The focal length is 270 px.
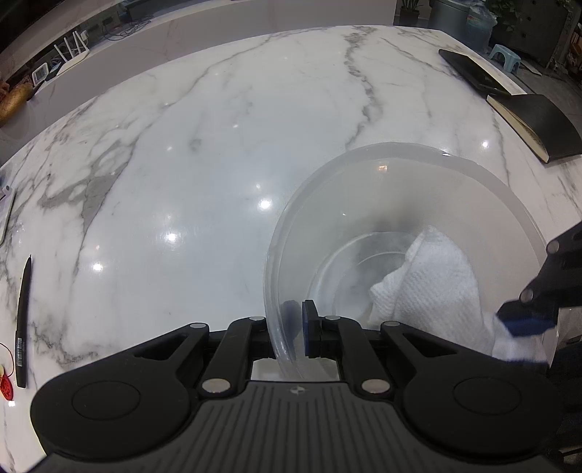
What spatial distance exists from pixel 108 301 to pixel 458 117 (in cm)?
41.5

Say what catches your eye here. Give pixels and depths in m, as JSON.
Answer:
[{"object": "translucent plastic bowl", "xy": [400, 203], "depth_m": 0.180}]

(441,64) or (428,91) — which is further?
(441,64)

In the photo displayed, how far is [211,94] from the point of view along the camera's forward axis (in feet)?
0.943

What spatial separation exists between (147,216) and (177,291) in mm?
77

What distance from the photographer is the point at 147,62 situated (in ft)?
3.098

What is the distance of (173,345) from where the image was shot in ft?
0.265

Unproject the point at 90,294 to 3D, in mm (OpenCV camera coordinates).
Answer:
(-172, 43, 175)

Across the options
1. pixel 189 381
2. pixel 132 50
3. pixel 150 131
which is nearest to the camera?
pixel 189 381

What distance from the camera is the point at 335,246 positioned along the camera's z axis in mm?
184

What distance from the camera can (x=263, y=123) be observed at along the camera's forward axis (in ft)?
0.834

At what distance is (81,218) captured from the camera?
21.0 centimetres

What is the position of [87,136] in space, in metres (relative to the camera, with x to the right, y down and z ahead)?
(-0.292, -0.149, 0.274)

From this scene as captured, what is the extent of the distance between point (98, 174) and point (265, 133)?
19.4cm

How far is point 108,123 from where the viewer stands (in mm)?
282

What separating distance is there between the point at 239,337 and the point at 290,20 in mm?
1495

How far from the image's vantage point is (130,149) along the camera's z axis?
250mm

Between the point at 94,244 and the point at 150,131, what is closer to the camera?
the point at 94,244
